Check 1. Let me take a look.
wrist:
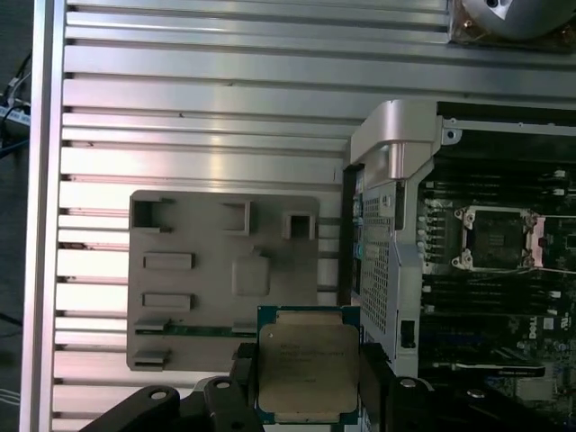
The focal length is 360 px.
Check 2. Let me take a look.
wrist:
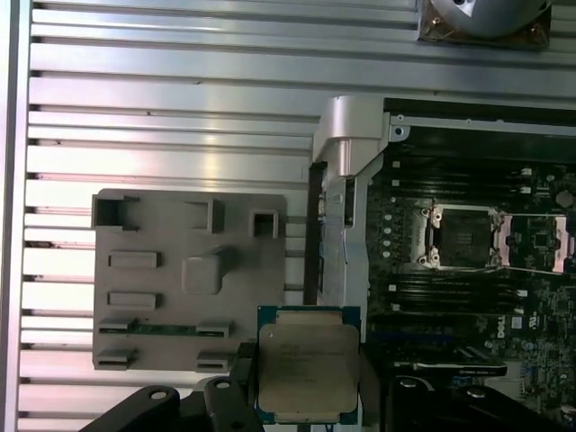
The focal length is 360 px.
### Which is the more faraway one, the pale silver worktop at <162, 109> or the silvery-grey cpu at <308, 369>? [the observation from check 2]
The pale silver worktop.

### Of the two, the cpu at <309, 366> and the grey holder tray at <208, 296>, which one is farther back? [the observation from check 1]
The grey holder tray.

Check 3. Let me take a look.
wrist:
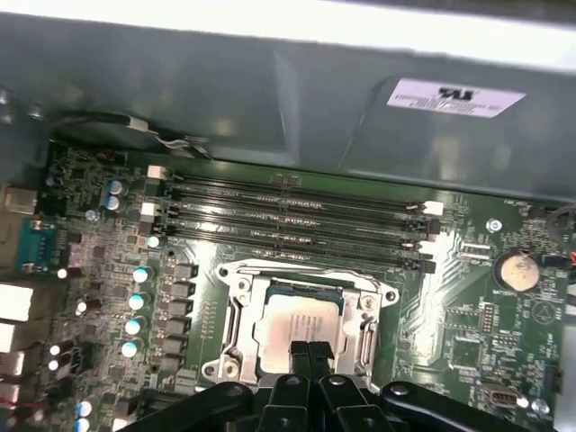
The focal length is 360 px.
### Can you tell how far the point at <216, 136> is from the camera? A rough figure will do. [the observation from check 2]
417 mm.

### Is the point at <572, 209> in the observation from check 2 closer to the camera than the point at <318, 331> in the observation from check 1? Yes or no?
No.

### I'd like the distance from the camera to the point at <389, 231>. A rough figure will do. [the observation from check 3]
200 mm.

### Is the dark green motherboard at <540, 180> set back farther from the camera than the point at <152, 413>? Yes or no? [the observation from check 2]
Yes.

